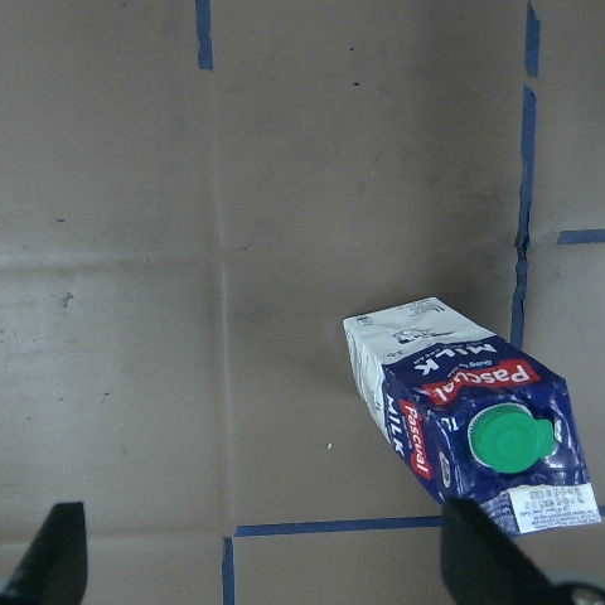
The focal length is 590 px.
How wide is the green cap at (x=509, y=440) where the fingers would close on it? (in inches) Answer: 1.4 in
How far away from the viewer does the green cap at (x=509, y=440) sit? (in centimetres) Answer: 27.7 cm
